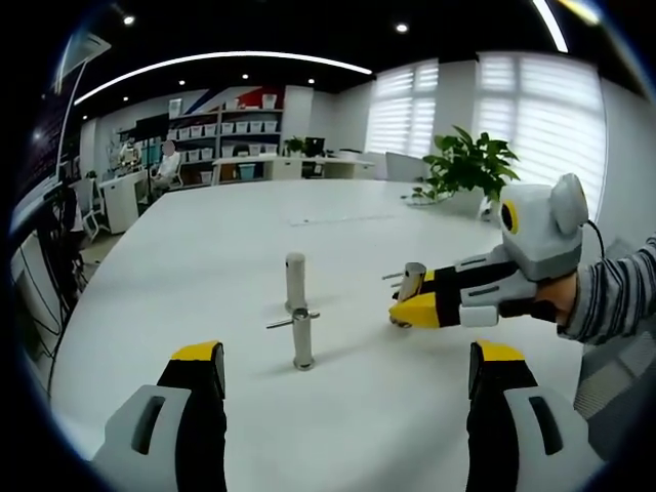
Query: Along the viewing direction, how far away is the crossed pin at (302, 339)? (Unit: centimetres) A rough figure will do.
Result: 15 cm
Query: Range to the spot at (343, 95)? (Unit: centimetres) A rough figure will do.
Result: 453 cm
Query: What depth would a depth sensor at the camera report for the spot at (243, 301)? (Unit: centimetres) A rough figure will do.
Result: 23 cm
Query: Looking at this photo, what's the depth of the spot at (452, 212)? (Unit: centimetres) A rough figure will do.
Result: 77 cm
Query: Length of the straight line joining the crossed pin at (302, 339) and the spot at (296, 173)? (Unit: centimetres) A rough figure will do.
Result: 283 cm
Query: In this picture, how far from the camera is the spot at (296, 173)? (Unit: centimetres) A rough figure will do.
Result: 271 cm
